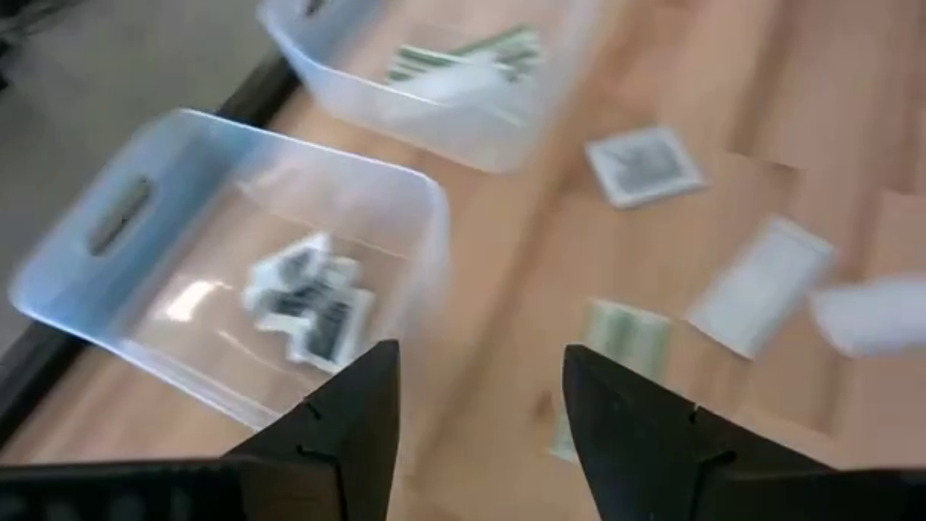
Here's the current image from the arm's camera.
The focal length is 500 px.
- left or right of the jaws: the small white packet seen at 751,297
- For alignment with the small white packet seen at 751,297, the direction of travel is right.
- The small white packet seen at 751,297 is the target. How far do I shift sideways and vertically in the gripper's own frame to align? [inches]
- Aligning the claw with the small white packet seen at 751,297 in the gripper's frame takes 6.1in to the right and 1.8in down.
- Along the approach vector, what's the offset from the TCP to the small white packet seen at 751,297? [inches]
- The approach depth from the fingertips to the small white packet seen at 751,297 is about 5.9in.
